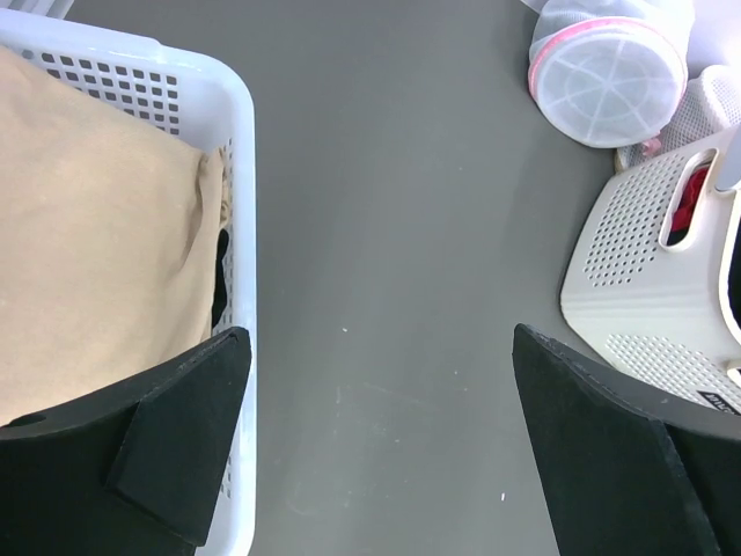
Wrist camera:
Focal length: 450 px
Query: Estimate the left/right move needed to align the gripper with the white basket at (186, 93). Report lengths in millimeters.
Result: Left: 138 millimeters
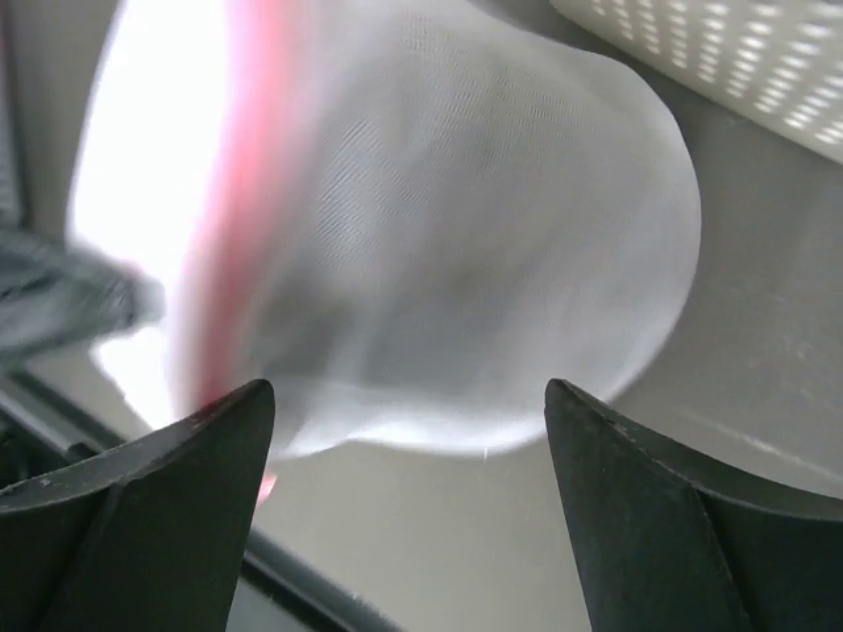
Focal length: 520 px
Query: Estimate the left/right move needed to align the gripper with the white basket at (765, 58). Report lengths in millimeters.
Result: Right: 92 millimeters
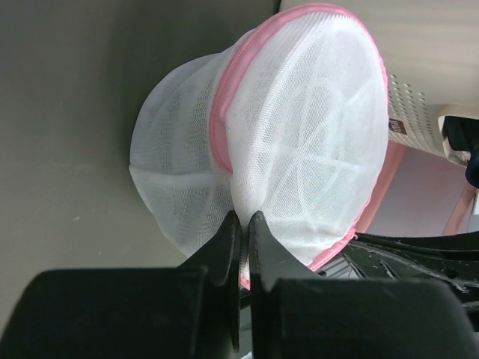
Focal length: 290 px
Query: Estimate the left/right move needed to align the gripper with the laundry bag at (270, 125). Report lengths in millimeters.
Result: Right: 11 millimeters
